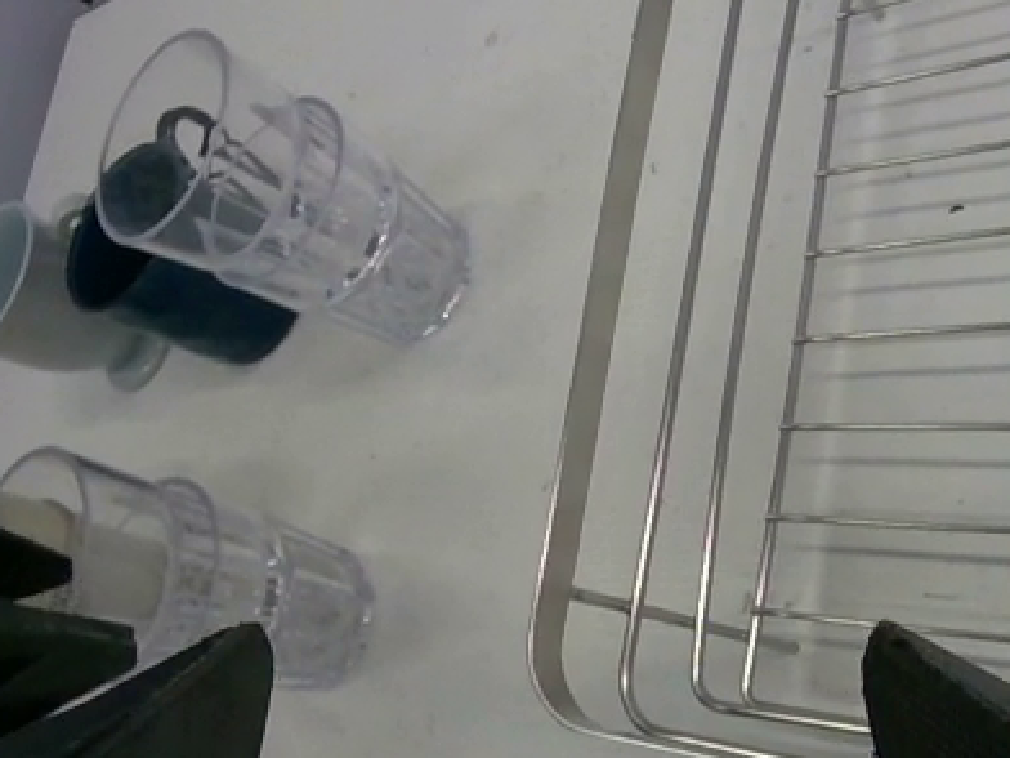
Would the cup need to be nudged right or left to be horizontally centred in the image?
=> right
As seen in the frame, should the cup be carried up or down to reach the navy mug?
=> down
Which way, left or right, should the rack located at 988,359 be dragged across the image to reach the navy mug?
=> left
Suppose the fingers open to 6 inches. Is the cup too wide to slip between them? Reply YES or NO.
=> NO.
Depth relative to the camera, the navy mug vs the rack located at 988,359: closer or farther?
=> farther
Vertically in the frame, which direction is the cup from the rack located at 988,359: down or up?
=> up
